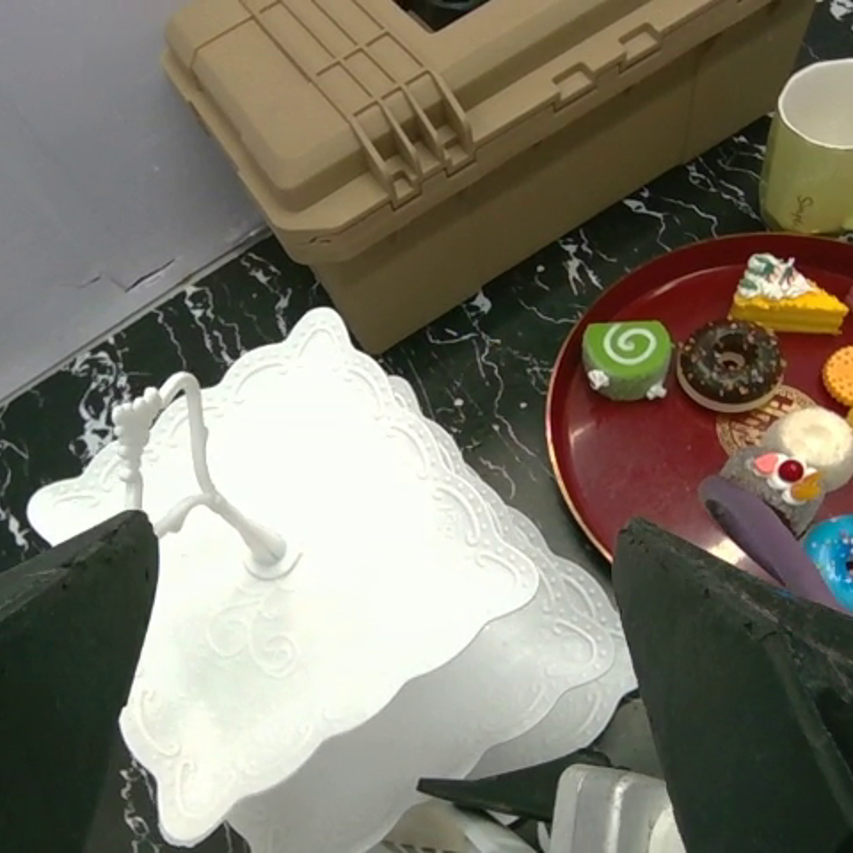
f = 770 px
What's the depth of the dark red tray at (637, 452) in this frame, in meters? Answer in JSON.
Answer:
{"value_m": 0.536}
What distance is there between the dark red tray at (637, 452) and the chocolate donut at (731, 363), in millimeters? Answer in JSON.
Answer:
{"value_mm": 90}
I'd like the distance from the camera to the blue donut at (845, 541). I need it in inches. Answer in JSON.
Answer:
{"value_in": 17.8}
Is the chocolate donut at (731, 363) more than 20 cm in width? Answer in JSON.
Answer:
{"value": false}
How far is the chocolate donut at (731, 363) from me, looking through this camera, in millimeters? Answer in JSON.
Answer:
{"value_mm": 532}
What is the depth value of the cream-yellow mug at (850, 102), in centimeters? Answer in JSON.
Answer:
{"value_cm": 51.1}
